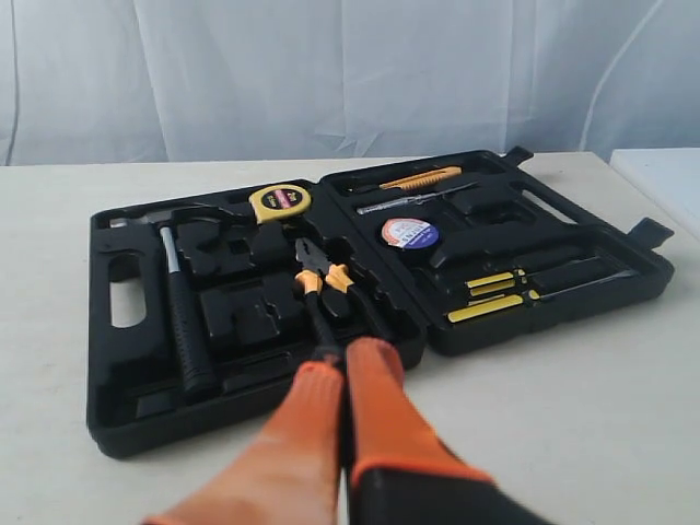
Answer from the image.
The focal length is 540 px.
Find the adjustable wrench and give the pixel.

I can't find the adjustable wrench in this picture.

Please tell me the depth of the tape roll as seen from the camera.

470 mm

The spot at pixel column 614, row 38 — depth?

683 mm

